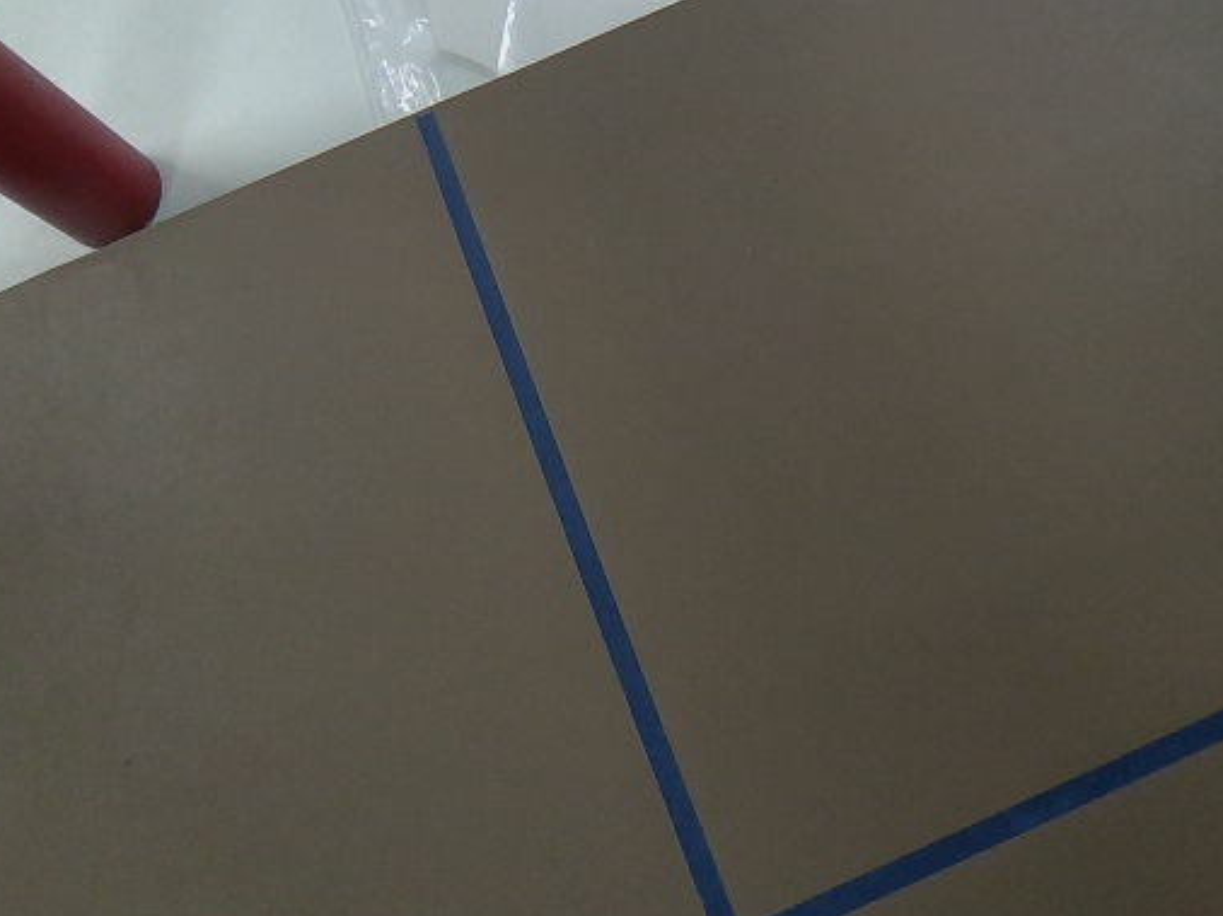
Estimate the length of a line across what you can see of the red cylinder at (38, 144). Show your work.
Physical span: about 5.9 cm
Edges: (1, 191), (72, 102)
Apparent span = sqrt((72 - 1)^2 + (191 - 102)^2) = 114 px
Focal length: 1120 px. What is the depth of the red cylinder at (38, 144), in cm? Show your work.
Distance from the camera = focal length * physical span / apparent span = 1120 * 5.9 / 114 = 58.0 cm
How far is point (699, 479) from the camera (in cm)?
48.3
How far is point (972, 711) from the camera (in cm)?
44.2
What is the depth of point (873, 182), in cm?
51.9
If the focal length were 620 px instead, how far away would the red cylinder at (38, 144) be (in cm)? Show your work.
Distance from the camera = focal length * physical span / apparent span = 620 * 5.9 / 114 = 32.1 cm
